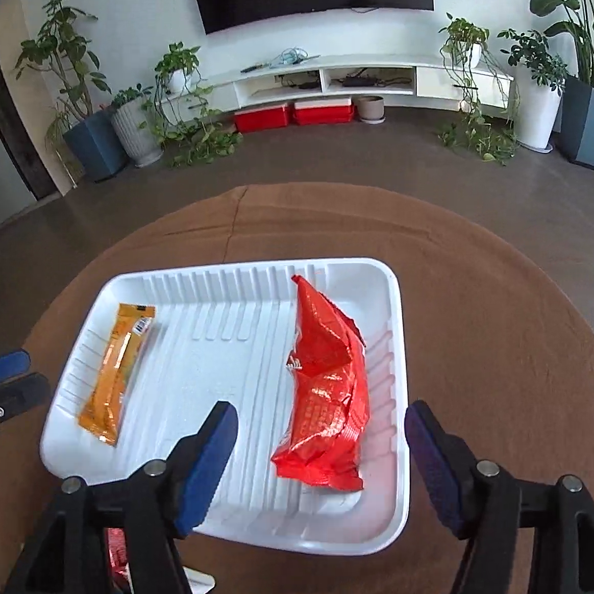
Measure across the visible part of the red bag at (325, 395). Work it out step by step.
Real size ≈ 9.1 cm
Endpoints: (315, 486), (336, 307)
Size in pixels = √((336 − 315)² + (486 − 307)²) = 180 px
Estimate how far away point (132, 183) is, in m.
1.58
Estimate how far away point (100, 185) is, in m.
1.75
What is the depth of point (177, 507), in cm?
6.1
